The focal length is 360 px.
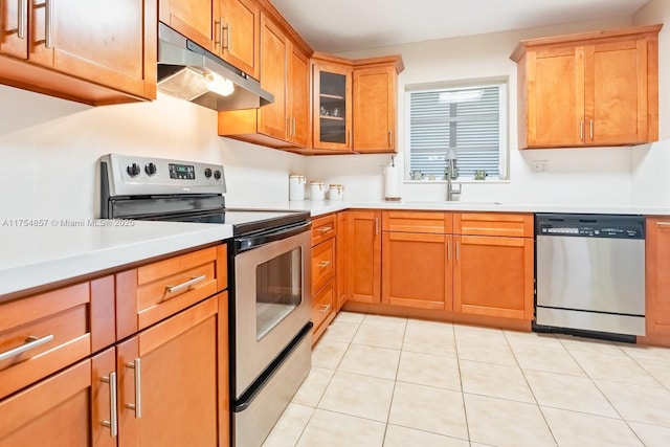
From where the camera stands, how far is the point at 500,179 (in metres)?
3.14

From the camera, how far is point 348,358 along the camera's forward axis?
7.07 feet

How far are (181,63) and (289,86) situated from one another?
1281 mm

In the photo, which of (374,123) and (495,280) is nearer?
(495,280)

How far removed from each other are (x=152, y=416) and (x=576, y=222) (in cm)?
258

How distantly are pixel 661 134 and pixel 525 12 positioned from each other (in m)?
1.31

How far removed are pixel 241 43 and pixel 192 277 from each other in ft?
4.89

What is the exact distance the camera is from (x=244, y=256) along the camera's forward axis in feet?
4.14

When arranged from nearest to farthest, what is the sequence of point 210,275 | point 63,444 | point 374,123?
1. point 63,444
2. point 210,275
3. point 374,123

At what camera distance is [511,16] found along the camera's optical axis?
2793 millimetres

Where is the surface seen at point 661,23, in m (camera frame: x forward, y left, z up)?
(2.48, -2.27, 1.39)

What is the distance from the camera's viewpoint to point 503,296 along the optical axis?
258 centimetres

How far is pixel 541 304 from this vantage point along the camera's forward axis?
8.16 ft

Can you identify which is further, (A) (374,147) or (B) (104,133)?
(A) (374,147)

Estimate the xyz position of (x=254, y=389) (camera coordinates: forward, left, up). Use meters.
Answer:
(1.34, 0.30, -0.63)

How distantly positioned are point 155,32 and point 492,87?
2841 mm

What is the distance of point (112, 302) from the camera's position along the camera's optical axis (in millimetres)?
794

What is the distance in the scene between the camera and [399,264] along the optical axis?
111 inches

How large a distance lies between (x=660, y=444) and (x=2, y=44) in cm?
253

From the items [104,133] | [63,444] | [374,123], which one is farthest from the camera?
[374,123]

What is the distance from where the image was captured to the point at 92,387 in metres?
0.76

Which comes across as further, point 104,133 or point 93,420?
point 104,133

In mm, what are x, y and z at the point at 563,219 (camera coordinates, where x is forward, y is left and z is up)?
(2398, -1538, 28)
